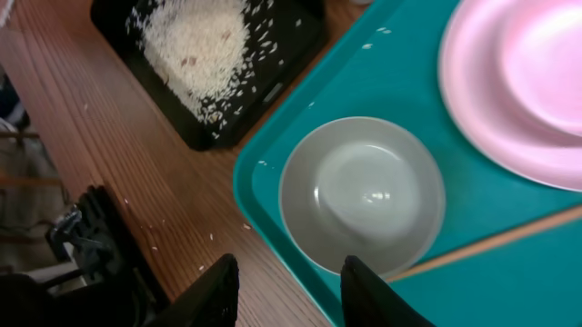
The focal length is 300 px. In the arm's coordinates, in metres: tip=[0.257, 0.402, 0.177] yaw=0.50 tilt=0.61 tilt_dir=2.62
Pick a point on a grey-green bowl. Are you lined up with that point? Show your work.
Grey-green bowl: at (362, 196)
Going straight down, the gripper lands at: (358, 217)
Gap right in the image ~ 0.004 m
Gap up in the image ~ 0.018 m
Image right, in the arm's axes = (cos(yaw), sin(yaw)) = (cos(0.50), sin(0.50)) = (0.878, 0.479)
Image up, in the arm's axes = (-sin(yaw), cos(yaw)) = (-0.479, 0.878)
Move = gap right * image right + gap up * image up = 0.004 * (0.878, 0.479) + 0.018 * (-0.479, 0.878) = (-0.005, 0.018) m
Goal = tip + move = (0.257, 0.402) + (-0.005, 0.018) = (0.252, 0.420) m
Length of the move = sqrt((-0.005)**2 + 0.018**2) = 0.019 m
Lined up (within 0.02 m)? 0.019 < 0.02, so yes
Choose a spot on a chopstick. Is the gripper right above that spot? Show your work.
Chopstick: at (509, 233)
Going straight down, the gripper lands at: (358, 217)
Gap right in the image ~ 0.112 m
Gap up in the image ~ -0.008 m
Image right, in the arm's axes = (cos(yaw), sin(yaw)) = (cos(0.50), sin(0.50)) = (0.878, 0.479)
Image up, in the arm's axes = (-sin(yaw), cos(yaw)) = (-0.479, 0.878)
Move = gap right * image right + gap up * image up = 0.112 * (0.878, 0.479) + (-0.008) * (-0.479, 0.878) = (0.102, 0.047) m
Goal = tip + move = (0.257, 0.402) + (0.102, 0.047) = (0.359, 0.449) m
Length of the move = sqrt(0.102**2 + 0.047**2) = 0.112 m
Lined up (within 0.02 m)? 0.112 >= 0.02, so no
